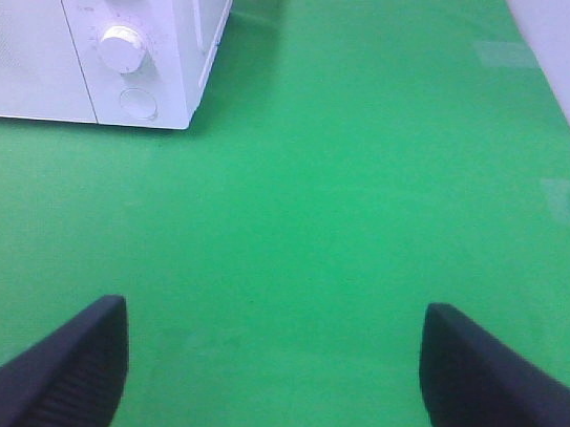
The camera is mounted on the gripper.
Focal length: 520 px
Input: What's the distance between point x=381, y=234 and the white wall near x=564, y=19, in centimetres? A rough figure will do.
Output: Roughly 36 centimetres.
Input: quick q: the white wall near x=564, y=19 under 30 centimetres from the cam?
Output: No.
Input: Depth estimate for point x=381, y=234, please. (in centimetres) A rough figure will do.
Output: Roughly 46 centimetres.
Input: Report the depth value at point x=207, y=234. (in centimetres) A rough figure will do.
Output: Roughly 46 centimetres.
Input: how far away is point x=155, y=392 from the camera in this shot
(in centimetres) A rough figure will do.
Output: Roughly 37 centimetres.
Input: How much more distant than point x=56, y=221 is point x=443, y=106, in centimetres? A rough figure will do.
Output: Roughly 12 centimetres.
